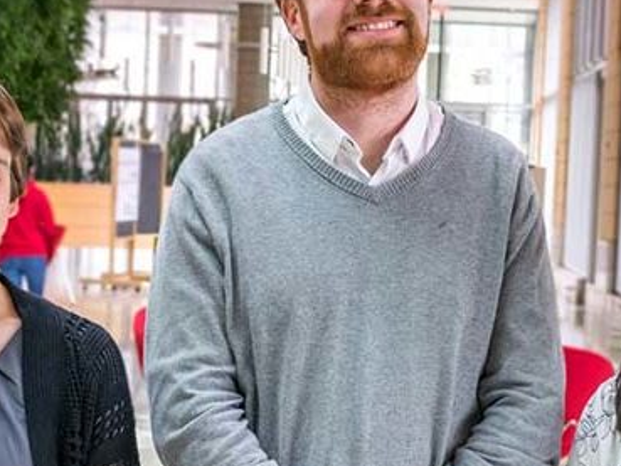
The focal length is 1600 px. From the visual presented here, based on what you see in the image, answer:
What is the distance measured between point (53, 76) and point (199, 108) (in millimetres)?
20021

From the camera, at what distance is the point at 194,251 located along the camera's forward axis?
2071mm

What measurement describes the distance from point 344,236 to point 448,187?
0.54 feet

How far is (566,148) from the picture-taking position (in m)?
24.9

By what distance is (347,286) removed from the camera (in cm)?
202

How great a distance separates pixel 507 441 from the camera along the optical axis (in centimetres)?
206

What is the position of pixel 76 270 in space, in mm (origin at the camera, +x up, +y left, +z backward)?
(-439, 2775, -19022)

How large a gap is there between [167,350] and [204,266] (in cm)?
12

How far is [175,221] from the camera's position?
6.93 ft

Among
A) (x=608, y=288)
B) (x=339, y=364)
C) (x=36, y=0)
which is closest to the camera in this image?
(x=339, y=364)

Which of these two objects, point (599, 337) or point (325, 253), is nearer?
point (325, 253)

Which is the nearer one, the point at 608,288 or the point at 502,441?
the point at 502,441

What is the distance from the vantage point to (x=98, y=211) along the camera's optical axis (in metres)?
19.8

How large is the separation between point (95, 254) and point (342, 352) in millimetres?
23269

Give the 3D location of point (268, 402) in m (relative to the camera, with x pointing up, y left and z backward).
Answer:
(-0.22, 0.05, -2.05)

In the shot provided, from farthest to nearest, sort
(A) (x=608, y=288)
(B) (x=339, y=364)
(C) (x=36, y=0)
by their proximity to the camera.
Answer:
(A) (x=608, y=288) → (C) (x=36, y=0) → (B) (x=339, y=364)

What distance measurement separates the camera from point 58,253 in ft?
39.0

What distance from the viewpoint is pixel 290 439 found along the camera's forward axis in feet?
6.68

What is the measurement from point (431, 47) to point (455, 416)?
554 millimetres

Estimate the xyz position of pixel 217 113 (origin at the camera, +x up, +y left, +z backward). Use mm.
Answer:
(1837, 1422, -24611)

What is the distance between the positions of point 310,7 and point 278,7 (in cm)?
12

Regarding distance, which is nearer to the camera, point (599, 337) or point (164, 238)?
point (164, 238)

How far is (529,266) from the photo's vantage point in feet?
6.99
